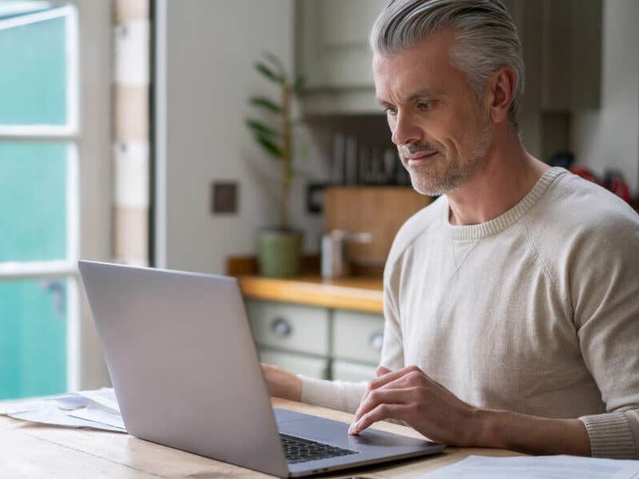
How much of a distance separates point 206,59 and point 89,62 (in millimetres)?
360

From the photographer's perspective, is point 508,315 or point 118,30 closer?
point 508,315

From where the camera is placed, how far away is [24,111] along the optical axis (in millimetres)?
3360

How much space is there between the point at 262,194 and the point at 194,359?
236cm

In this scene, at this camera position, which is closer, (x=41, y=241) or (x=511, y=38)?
(x=511, y=38)

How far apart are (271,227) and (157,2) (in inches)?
32.0

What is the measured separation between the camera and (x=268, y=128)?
3678mm

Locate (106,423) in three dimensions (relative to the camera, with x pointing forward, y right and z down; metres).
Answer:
(1.63, -0.30, 0.26)

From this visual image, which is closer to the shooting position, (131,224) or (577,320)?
(577,320)

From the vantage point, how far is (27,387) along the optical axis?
342 centimetres

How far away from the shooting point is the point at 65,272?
343 cm

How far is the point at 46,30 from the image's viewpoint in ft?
11.1

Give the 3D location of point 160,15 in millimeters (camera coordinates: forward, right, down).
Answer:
(3445, -481, -677)

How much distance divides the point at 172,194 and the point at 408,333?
1679 millimetres

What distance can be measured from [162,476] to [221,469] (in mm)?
72

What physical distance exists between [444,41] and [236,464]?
2.39ft

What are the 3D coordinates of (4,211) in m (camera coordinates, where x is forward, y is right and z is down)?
(3.33, -0.92, -0.08)

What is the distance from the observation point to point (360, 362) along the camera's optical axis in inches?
127

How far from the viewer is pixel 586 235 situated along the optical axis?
5.43 ft

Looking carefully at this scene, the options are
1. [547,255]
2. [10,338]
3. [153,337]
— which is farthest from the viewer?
[10,338]

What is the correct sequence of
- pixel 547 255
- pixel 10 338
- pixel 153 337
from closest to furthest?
pixel 153 337 < pixel 547 255 < pixel 10 338

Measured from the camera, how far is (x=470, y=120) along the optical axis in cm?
178

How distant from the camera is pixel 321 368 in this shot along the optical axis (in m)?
3.34
